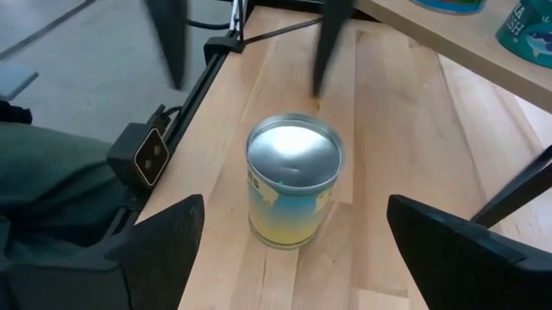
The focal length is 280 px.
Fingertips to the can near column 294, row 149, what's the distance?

Close to 0.085 metres.

